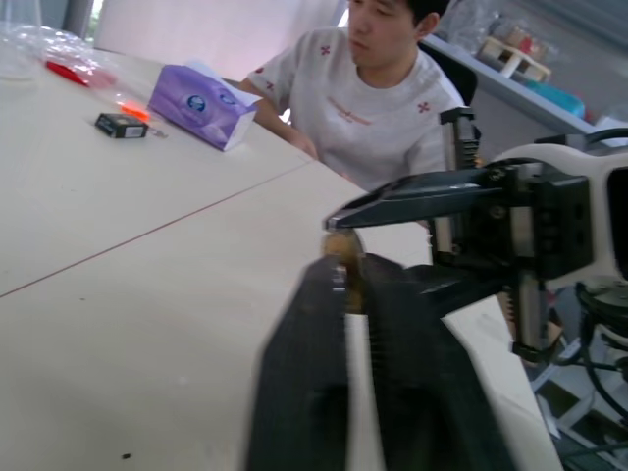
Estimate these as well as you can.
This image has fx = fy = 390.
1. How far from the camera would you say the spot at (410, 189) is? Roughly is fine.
It's roughly 5 in from the lens.
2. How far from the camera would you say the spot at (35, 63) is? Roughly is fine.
It's roughly 17 in from the lens.
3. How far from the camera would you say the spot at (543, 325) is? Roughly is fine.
It's roughly 6 in from the lens.
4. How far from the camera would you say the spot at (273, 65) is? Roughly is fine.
It's roughly 38 in from the lens.
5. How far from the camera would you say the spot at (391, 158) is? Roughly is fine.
It's roughly 35 in from the lens.
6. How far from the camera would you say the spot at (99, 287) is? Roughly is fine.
It's roughly 9 in from the lens.
